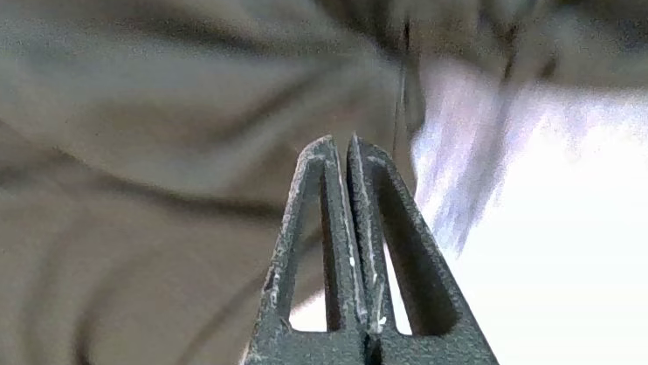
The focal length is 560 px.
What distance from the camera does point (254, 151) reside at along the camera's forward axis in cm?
17.7

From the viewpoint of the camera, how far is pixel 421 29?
167mm

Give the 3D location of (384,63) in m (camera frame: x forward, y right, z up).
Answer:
(0.168, 0.018, 0.036)

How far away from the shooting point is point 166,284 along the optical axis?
21.1cm

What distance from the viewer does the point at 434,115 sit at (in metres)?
0.177

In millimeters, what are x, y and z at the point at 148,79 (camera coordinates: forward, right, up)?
(171, -55, 32)

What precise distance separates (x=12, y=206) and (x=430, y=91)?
15.6 cm

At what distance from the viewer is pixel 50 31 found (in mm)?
173

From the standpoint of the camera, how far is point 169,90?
172 mm

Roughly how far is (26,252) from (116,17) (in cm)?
10.2

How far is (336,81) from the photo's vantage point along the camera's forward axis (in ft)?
0.554

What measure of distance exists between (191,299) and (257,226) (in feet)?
0.139

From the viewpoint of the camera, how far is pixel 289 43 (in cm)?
16.8

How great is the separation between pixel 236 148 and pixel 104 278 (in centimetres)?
8.2

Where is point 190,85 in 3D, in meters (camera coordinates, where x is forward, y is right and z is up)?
(0.171, -0.041, 0.030)

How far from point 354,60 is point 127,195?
0.094 metres

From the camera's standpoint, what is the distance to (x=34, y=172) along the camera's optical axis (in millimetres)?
199
